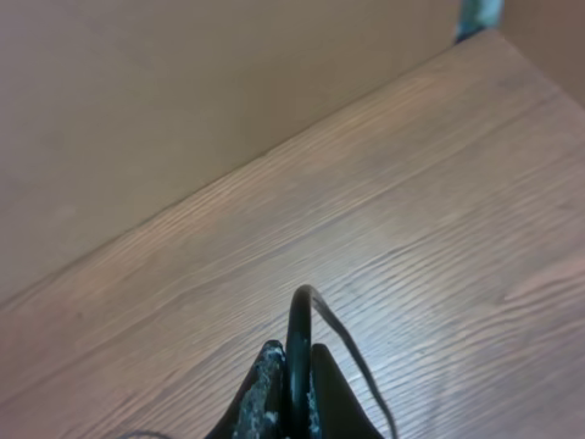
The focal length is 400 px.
Q: Guess how far pixel (411, 196) is from the lens. I need it in cm. Tell me briefly.
A: In this image, the depth of pixel (411, 196) is roughly 57.2 cm.
Q: Pixel (74, 301) and pixel (249, 311): which one is nearer to the camera? Tell me briefly.
A: Checking pixel (74, 301) against pixel (249, 311), the one with less depth is pixel (249, 311).
Q: Camera-to-pixel (233, 222) range in cm? Tell me briefly.
A: Pixel (233, 222) has a depth from the camera of 64.2 cm.
